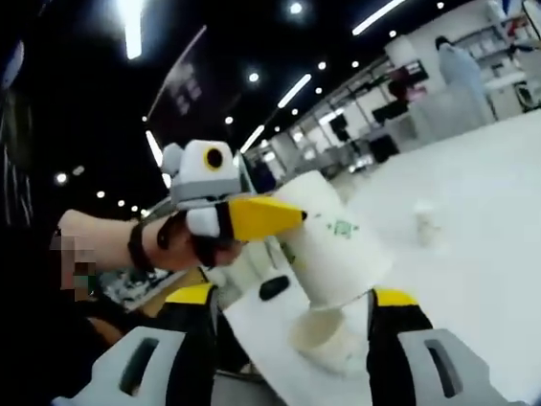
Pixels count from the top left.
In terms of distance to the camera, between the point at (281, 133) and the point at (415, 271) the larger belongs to the point at (281, 133).
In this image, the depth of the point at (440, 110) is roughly seven hundred four millimetres.
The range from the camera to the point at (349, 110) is four thousand six hundred seventy-nine millimetres.
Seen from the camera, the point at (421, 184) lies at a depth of five hundred forty-one millimetres.
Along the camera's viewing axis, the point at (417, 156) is eight hundred eight millimetres out.
